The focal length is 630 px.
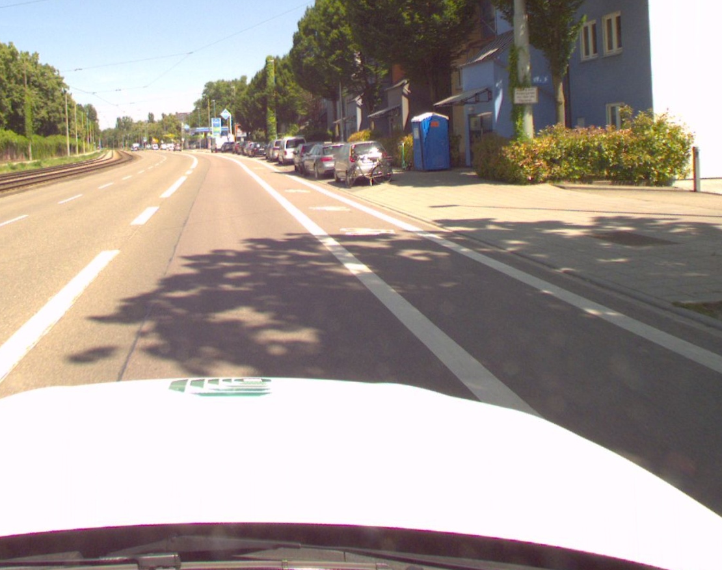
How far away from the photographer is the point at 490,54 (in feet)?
75.0

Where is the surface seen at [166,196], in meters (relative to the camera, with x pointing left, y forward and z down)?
(5.42, 16.99, -2.31)

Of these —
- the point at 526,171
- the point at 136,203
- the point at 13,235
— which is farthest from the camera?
the point at 526,171

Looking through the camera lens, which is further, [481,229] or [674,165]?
[674,165]

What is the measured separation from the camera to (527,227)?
37.6 ft

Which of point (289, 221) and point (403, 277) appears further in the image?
point (289, 221)

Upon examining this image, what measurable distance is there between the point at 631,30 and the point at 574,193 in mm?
6622

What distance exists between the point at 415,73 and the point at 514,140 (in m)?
11.4

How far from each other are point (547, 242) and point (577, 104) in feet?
48.1

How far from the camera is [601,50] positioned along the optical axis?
2107 centimetres

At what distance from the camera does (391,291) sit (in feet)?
22.2

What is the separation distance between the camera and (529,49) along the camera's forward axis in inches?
886

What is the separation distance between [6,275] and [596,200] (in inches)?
475

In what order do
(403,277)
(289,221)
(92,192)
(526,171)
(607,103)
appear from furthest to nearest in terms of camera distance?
(607,103)
(92,192)
(526,171)
(289,221)
(403,277)

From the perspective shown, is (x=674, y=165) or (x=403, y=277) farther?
(x=674, y=165)

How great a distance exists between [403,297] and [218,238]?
4232 millimetres

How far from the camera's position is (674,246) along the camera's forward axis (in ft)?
31.1

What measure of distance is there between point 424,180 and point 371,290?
49.2 feet

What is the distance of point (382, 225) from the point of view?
1187cm

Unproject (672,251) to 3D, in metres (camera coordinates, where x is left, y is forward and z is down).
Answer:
(-3.74, 9.08, -0.53)

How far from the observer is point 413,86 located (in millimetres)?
33150

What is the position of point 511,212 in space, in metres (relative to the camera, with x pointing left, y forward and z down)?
(-2.83, 13.41, -1.47)

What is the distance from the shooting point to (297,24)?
47.2 m
